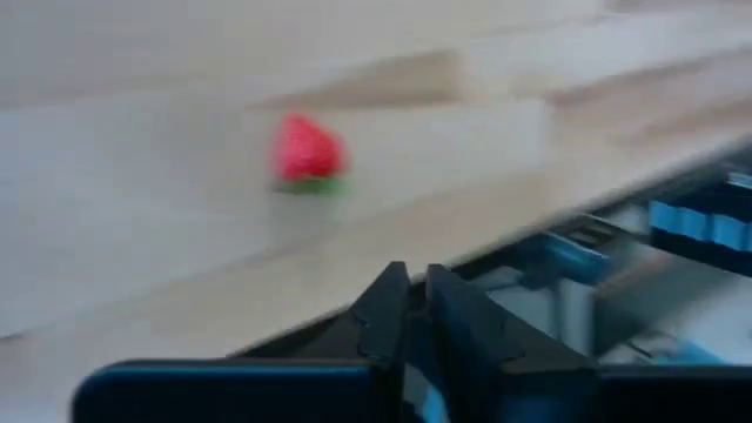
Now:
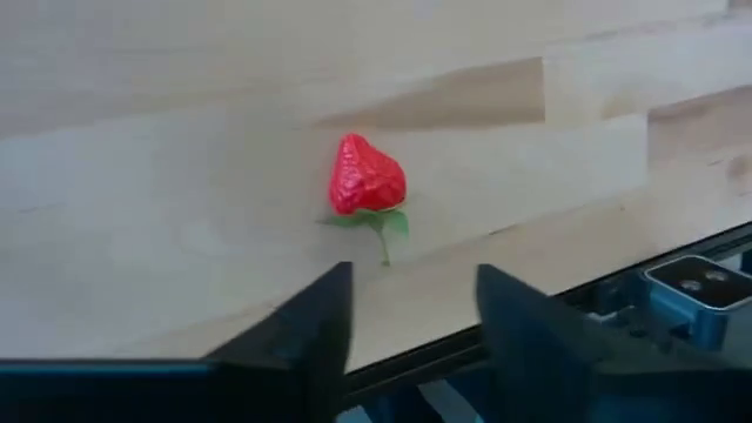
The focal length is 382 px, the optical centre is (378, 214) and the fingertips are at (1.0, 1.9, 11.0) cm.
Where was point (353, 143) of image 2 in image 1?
[296, 123]
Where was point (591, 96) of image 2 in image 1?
[498, 82]
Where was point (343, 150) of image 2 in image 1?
[288, 128]
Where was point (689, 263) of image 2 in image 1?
[581, 220]
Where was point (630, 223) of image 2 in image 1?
[534, 189]
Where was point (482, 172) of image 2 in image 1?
[409, 146]
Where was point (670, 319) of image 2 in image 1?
[563, 263]
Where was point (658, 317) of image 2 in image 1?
[555, 264]
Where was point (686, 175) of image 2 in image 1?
[578, 149]
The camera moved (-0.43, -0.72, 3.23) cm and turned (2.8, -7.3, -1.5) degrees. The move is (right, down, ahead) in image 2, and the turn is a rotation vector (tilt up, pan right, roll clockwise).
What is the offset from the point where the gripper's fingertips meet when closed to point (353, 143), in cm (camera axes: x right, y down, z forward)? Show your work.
In image 1: (296, 123)
Lens distortion: small
With the camera's turn undone = (296, 123) rotated by (-2.8, 7.3, 1.5) degrees = (348, 143)
Shift in x = 348 - 353 = -5 px, too small to triangulate
Estimated depth: about 15.7 cm
Right of the camera = (x - centre x) * depth / focal length = (353 - 378) * 15.7 / 382 = -1.0 cm
Down from the camera = (y - centre y) * depth / focal length = (143 - 214) * 15.7 / 382 = -2.9 cm
Offset = (right, down, depth) - fingertips = (-1.0, -2.9, 15.7) - (1.0, 1.9, 11.0) = (-2.0, -4.8, 4.7) cm
If I closed now, would that point be between the fingertips? no
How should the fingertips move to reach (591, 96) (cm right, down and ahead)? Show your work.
In image 1: (498, 82)
Lens distortion: small
With the camera's turn undone = (498, 82) rotated by (-2.8, 7.3, 1.5) degrees = (555, 100)
Shift in x = 555 - 591 = -36 px
Pixels from centre = 555 - 378 = 177 px
Depth = (focal length * move right - pixels from centre * move ahead) / shift = (382 * (-0.43) - 177 * 3.23) / (-36) = (-164.26 - 571.71) / (-36) = -735.97 / (-36) = 20.4 cm
Right of the camera: about 11.5 cm
Down from the camera: about -6.4 cm
Offset = (right, down, depth) - fingertips = (11.5, -6.4, 20.4) - (1.0, 1.9, 11.0) = (10.5, -8.3, 9.4) cm
If I closed now, would that point be between the fingertips? no
